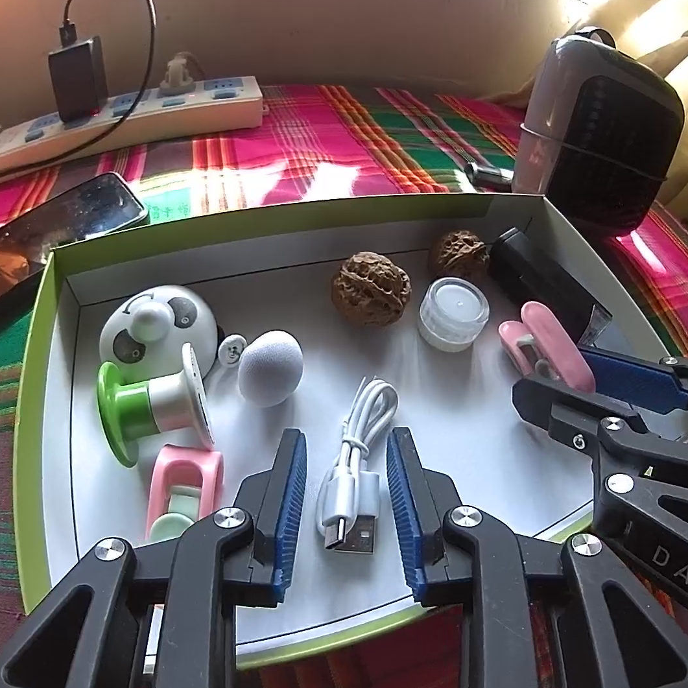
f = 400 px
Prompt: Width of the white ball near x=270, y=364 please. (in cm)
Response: About 2.1cm across.

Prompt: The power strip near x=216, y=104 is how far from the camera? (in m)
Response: Roughly 0.252m.

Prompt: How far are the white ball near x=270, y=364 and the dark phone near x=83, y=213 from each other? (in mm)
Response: I'd say 154mm.

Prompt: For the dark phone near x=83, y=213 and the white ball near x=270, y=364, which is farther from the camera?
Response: The dark phone is farther.

